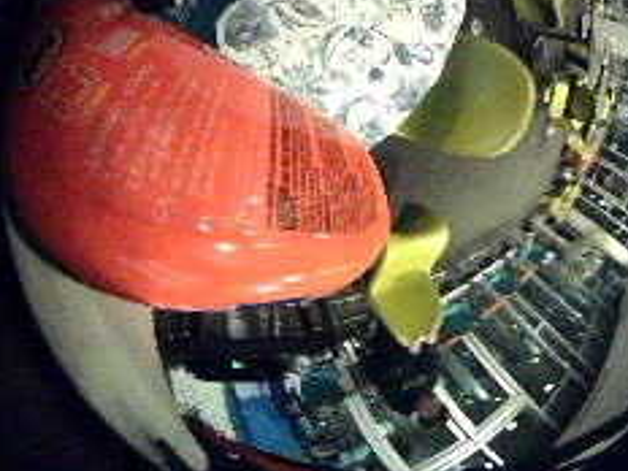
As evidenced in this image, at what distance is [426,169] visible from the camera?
4.089ft

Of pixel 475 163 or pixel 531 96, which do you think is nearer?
pixel 531 96

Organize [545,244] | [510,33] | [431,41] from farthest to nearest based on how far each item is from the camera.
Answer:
[545,244]
[510,33]
[431,41]

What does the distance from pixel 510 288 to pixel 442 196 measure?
2.44 meters

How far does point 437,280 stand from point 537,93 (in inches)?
103.57

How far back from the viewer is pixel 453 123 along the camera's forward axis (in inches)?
20.24

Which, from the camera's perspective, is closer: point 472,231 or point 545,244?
point 472,231

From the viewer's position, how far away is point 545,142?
1.38 meters

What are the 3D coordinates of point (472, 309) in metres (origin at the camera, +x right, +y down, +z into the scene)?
(1.905, 1.140, 2.170)

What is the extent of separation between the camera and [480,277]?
2.53 metres

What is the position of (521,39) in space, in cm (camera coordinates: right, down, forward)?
(188.1, -169.5, 58.1)

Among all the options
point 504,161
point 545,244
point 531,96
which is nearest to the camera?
point 531,96

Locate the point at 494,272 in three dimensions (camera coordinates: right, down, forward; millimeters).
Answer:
(2725, 831, 2518)

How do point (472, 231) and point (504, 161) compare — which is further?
point (472, 231)

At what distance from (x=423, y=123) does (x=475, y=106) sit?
0.691 feet

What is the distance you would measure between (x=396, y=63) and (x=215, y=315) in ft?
5.45

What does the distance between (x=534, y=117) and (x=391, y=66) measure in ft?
8.56

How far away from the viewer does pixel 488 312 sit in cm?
218.3

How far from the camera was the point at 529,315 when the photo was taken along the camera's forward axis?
226.2cm

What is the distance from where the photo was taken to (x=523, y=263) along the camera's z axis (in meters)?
2.42

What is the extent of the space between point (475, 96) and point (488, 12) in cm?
138.1

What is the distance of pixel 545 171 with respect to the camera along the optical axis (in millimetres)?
1853

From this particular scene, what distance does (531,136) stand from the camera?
126.0 cm
